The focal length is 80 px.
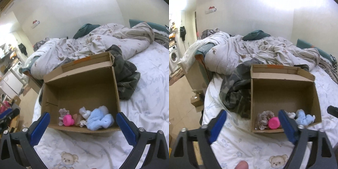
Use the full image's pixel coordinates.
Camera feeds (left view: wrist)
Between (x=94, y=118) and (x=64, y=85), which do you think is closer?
(x=94, y=118)

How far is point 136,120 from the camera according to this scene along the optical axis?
0.716 feet

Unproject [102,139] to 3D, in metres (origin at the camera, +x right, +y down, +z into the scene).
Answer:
(0.063, 0.185, 0.220)

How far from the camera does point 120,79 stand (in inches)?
11.83

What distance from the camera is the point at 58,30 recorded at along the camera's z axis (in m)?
1.300

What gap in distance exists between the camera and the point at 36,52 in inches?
29.99

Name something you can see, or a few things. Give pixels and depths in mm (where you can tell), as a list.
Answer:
- pink toy (68, 120): 273 mm
- white bear-print sheet (156, 91)
- small white plush (85, 112): 269 mm
- beige lace scrunchie (63, 112)
- open cardboard box (81, 85): 361 mm
- light blue plush (99, 120): 206 mm

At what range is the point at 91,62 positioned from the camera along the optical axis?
418 millimetres

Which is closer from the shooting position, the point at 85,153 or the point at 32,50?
the point at 85,153

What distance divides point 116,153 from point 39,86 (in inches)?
29.53

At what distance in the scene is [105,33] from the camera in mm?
782

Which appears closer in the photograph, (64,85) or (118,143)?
(118,143)

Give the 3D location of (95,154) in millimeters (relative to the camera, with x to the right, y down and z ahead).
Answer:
(37, 229, 189)

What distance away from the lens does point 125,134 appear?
7.0 centimetres

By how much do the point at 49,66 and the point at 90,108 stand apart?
0.450 meters

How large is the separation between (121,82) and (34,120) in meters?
0.516

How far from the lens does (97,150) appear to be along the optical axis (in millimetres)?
198

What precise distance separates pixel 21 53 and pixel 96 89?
344.6 centimetres
